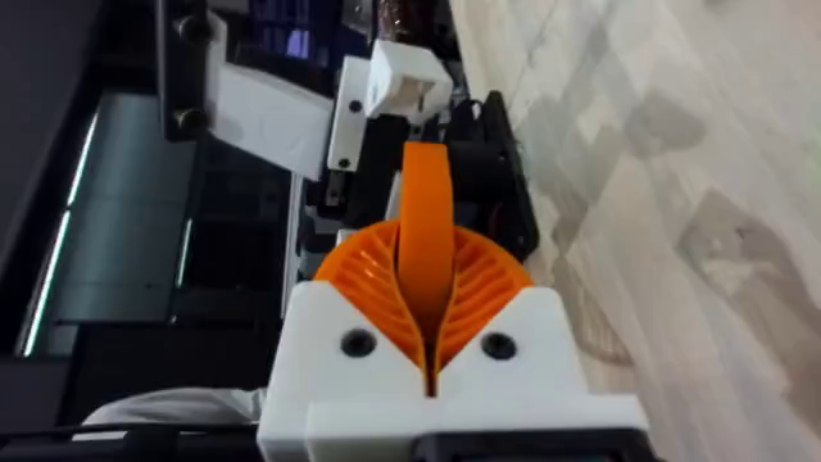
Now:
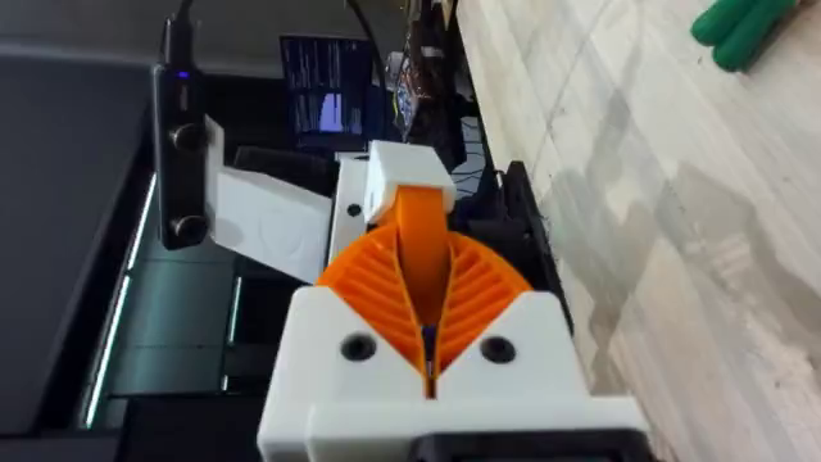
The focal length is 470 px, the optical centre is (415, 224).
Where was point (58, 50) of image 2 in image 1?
out of view
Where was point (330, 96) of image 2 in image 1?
[297, 33]
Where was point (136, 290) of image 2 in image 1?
[79, 228]
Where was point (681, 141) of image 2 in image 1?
[652, 63]
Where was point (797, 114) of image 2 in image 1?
[750, 34]
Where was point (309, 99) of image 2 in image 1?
[275, 33]
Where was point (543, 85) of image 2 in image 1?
[526, 17]
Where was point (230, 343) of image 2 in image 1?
[178, 285]
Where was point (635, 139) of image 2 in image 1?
[610, 64]
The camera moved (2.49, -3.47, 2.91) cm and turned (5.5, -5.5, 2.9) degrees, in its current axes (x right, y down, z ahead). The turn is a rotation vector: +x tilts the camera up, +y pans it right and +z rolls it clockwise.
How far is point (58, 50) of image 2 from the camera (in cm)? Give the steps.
In image 1: out of view, so can't triangulate
Estimated depth ≈ 266.8 cm
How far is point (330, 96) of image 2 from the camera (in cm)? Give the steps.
In image 1: (297, 33)
Lens distortion: small
Without the rotation = (297, 33) rotated by (-5.5, 5.5, -2.9) degrees = (339, 92)
Parallax in x = 339 - 330 = 9 px, too small to triangulate
Estimated depth ≈ 169.9 cm
